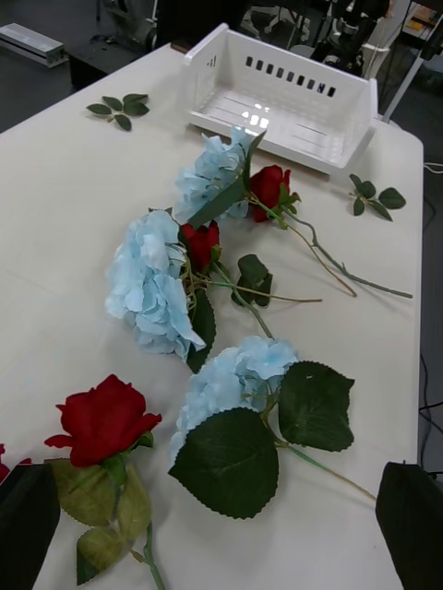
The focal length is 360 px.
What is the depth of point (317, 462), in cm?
37.7
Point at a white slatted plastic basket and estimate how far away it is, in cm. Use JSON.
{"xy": [282, 96], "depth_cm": 85.1}
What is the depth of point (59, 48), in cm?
235.6
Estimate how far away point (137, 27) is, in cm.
202.2
